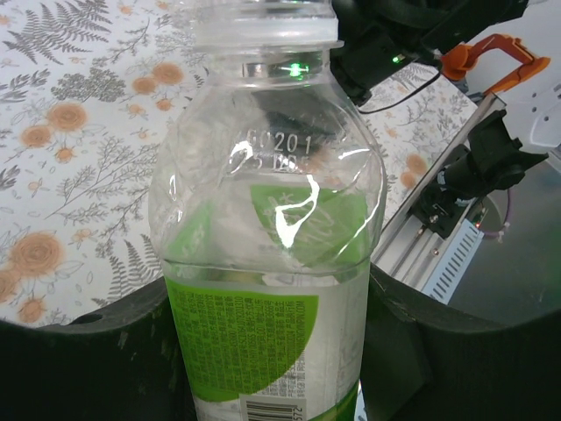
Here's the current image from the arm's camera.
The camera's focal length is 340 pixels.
Camera distance of the spot at pixel (304, 93), in meters? Digits only. Answer: 0.077
How far back from the lens is the spot at pixel (51, 286), in meters? Digits only. Answer: 0.335
Let me know whether the spot at pixel (490, 20) is farther from the camera than 0.4 metres. Answer: No
